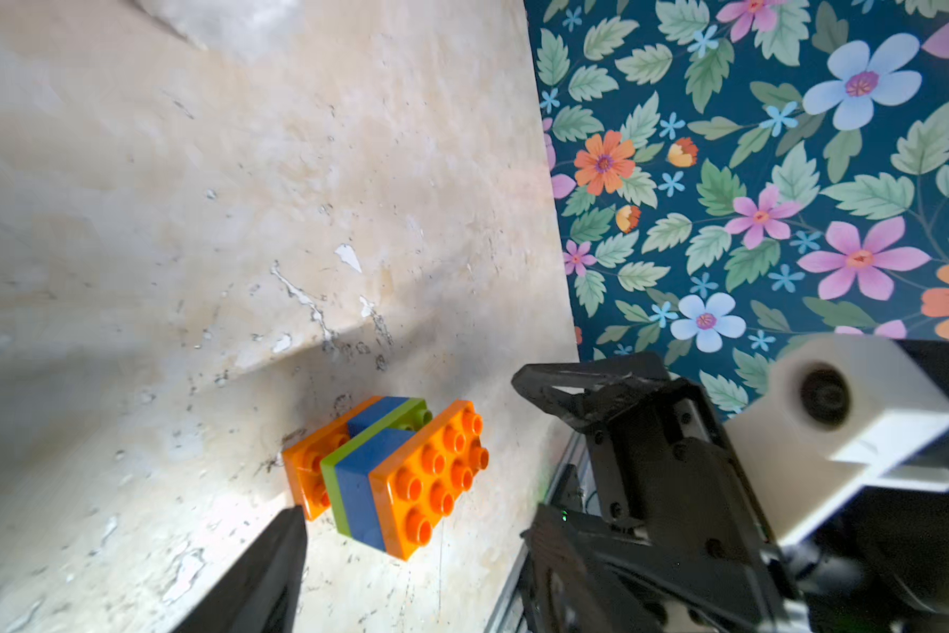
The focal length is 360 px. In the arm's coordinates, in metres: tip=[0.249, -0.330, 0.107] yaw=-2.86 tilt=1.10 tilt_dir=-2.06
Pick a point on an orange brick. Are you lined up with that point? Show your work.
Orange brick: at (304, 456)
Spot straight below the gripper: (241, 483)
Gap right in the image ≈ 0.022 m
Gap up in the image ≈ 0.008 m
Image right, in the arm's axes = (cos(yaw), sin(yaw)) = (cos(-2.86), sin(-2.86)) = (-0.961, -0.278)
Image up, in the arm's axes = (-sin(yaw), cos(yaw)) = (0.278, -0.961)
Move = gap right × image right + gap up × image up = 0.022 × (-0.961, -0.278) + 0.008 × (0.278, -0.961) = (-0.019, -0.014) m
Goal = tip + move = (0.249, -0.330) + (-0.019, -0.014) = (0.230, -0.344) m
Length of the move = √((-0.019)² + (-0.014)²) = 0.024 m
Lined up (within 0.02 m)? 0.024 ≥ 0.02, so no
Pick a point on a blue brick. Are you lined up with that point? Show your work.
Blue brick: at (379, 447)
Spot straight below the gripper: (241, 483)
Gap right in the image ≈ 0.029 m
Gap up in the image ≈ 0.014 m
Image right, in the arm's axes = (cos(yaw), sin(yaw)) = (cos(-2.86), sin(-2.86)) = (-0.961, -0.278)
Image up, in the arm's axes = (-sin(yaw), cos(yaw)) = (0.278, -0.961)
Move = gap right × image right + gap up × image up = 0.029 × (-0.961, -0.278) + 0.014 × (0.278, -0.961) = (-0.024, -0.022) m
Goal = tip + move = (0.249, -0.330) + (-0.024, -0.022) = (0.225, -0.352) m
Length of the move = √((-0.024)² + (-0.022)²) = 0.033 m
Lined up (within 0.02 m)? 0.033 ≥ 0.02, so no
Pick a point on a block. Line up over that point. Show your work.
Block: at (421, 478)
Spot straight below the gripper: (241, 483)
Gap right in the image ≈ 0.028 m
Gap up in the image ≈ 0.004 m
Image right, in the arm's axes = (cos(yaw), sin(yaw)) = (cos(-2.86), sin(-2.86)) = (-0.961, -0.278)
Image up, in the arm's axes = (-sin(yaw), cos(yaw)) = (0.278, -0.961)
Move = gap right × image right + gap up × image up = 0.028 × (-0.961, -0.278) + 0.004 × (0.278, -0.961) = (-0.026, -0.012) m
Goal = tip + move = (0.249, -0.330) + (-0.026, -0.012) = (0.223, -0.342) m
Length of the move = √((-0.026)² + (-0.012)²) = 0.029 m
Lined up before moving (within 0.02 m)? 0.029 ≥ 0.02, so no
